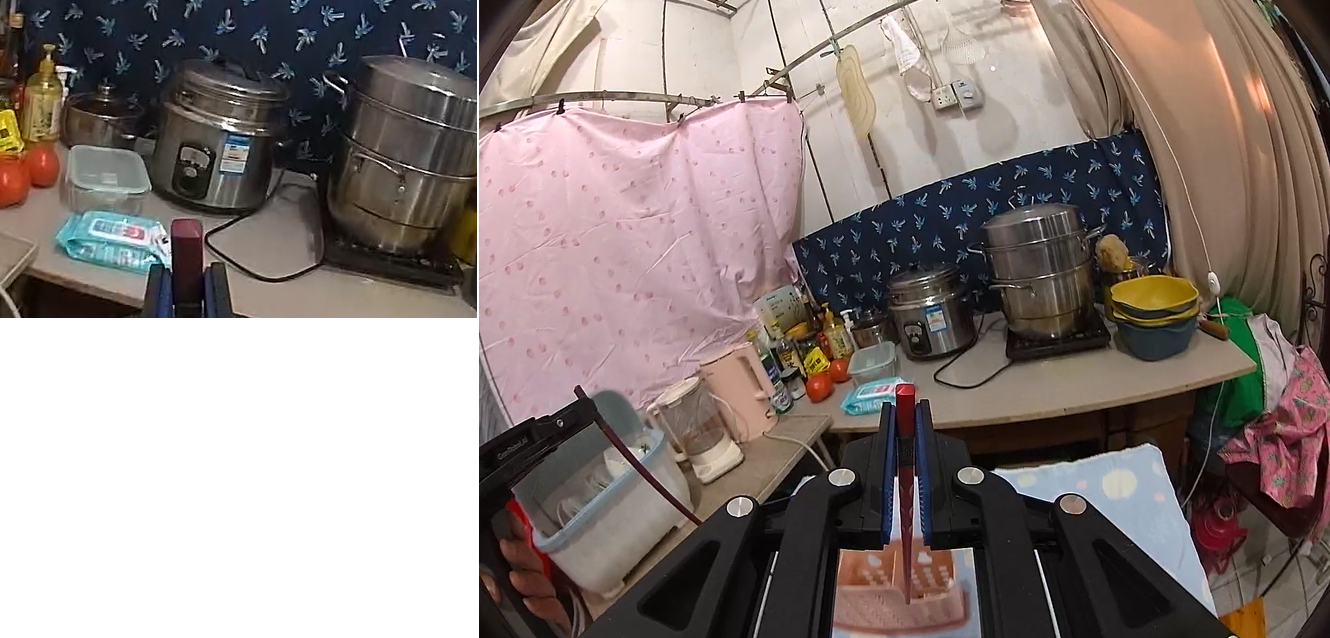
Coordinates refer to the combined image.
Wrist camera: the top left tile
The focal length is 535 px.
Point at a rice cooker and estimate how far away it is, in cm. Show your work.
Position in the image: (220, 140)
Endpoints: (158, 126), (273, 150)
Span in pixels = √((273 − 158)² + (150 − 126)²) = 117 px
Real span ≈ 22.3 cm
Distance from the camera = focal length × real span / span in pixels = 535 × 22.3 / 117 = 102.0 cm
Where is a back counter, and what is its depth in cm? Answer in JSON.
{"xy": [404, 314], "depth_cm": 79.5}
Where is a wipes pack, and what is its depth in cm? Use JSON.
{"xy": [113, 239], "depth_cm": 78.8}
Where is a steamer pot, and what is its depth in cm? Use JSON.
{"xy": [411, 157], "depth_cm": 84.0}
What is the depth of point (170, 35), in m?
1.237
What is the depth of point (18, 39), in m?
1.128
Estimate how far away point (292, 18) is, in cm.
116.0
